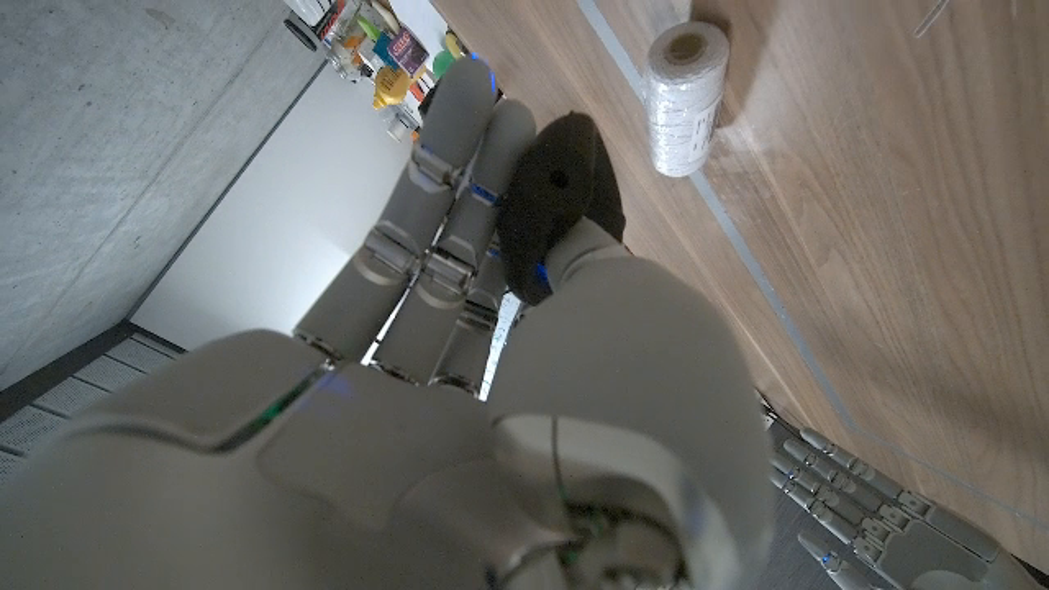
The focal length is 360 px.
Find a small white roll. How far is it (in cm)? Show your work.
Location: (685, 74)
Endpoints: (644, 94), (719, 103)
Size in pixels = √((719 − 644)² + (103 − 94)²) = 76 px
Actual size ≈ 5.0 cm
Depth = focal length × actual size ÷ size in pixels = 360 × 5.0 ÷ 76 = 23.7 cm
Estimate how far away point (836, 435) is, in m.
0.698
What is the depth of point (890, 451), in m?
0.584
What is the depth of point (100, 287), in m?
1.350
